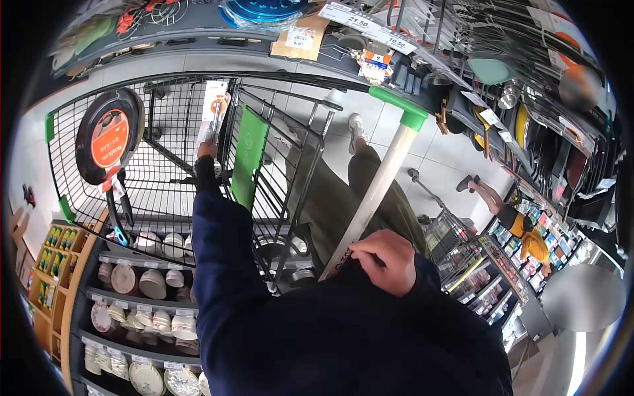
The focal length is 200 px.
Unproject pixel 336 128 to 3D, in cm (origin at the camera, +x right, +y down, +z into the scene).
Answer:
(9.3, -49.3, 122.2)

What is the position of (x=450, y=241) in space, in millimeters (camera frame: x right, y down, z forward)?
(997, 280, 1346)

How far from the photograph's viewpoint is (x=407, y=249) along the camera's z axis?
0.26 metres

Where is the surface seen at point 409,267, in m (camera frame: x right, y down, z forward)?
(0.118, 0.082, 0.249)

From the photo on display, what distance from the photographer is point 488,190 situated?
6.961ft

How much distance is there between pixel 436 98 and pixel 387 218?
1064mm

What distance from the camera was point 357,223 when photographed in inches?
12.78

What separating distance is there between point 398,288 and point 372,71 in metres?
1.00

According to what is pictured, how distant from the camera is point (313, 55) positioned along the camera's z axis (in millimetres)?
730

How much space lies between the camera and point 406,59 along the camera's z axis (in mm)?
855

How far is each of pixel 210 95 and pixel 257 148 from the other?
1.081 ft

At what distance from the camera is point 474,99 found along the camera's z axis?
0.37 metres

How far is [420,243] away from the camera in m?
0.55

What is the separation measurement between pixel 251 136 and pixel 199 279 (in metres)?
0.34

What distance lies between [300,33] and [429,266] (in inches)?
39.20

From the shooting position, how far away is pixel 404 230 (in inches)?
22.41

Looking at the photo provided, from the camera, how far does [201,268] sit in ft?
0.87
